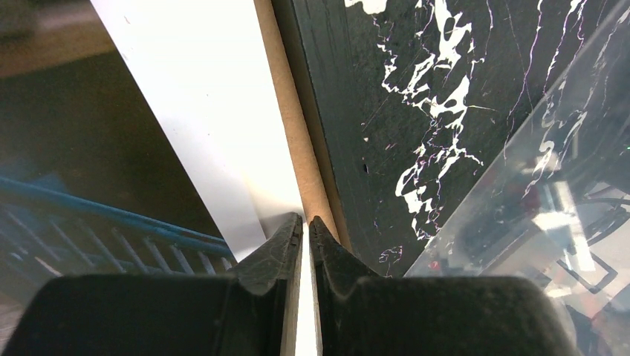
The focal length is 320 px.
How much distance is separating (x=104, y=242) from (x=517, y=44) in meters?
0.212

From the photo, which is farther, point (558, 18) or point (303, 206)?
point (558, 18)

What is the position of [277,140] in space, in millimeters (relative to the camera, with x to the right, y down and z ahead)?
(-11, -15, 116)

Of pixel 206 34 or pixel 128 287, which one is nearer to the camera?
pixel 128 287

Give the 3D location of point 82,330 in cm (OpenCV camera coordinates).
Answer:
(-2.1, 1.4, 3.0)

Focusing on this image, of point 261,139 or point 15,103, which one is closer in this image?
point 15,103

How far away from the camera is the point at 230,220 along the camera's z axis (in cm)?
12.8

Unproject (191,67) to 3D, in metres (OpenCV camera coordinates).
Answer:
(-0.032, -0.031, 0.086)

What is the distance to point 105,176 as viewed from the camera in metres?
0.092

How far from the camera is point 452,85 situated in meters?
0.160

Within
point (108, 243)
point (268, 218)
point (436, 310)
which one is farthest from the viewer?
point (268, 218)

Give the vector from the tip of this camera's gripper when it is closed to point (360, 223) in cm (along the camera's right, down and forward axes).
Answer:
(2.8, 0.3, 1.0)

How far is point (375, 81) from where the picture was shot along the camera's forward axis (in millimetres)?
131

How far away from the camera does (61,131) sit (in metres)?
0.080

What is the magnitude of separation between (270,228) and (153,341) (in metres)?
0.114

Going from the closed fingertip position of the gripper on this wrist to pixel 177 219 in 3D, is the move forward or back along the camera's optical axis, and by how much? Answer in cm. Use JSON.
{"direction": "back", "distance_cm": 3.5}

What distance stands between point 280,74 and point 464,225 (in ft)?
0.786

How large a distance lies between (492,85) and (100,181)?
0.634ft

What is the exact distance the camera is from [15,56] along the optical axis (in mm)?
68

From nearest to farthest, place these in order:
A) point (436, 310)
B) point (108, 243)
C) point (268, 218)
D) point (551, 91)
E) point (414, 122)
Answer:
point (436, 310), point (108, 243), point (268, 218), point (414, 122), point (551, 91)

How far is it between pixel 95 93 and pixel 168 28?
0.024 m

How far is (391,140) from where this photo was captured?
0.159 meters

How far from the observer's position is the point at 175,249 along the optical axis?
0.399 ft

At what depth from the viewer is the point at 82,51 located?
2.86 inches

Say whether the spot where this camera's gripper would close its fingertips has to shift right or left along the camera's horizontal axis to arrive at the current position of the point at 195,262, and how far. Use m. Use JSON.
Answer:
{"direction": "left", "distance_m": 0.044}

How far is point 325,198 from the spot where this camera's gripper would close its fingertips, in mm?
14

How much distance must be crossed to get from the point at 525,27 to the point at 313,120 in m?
0.136
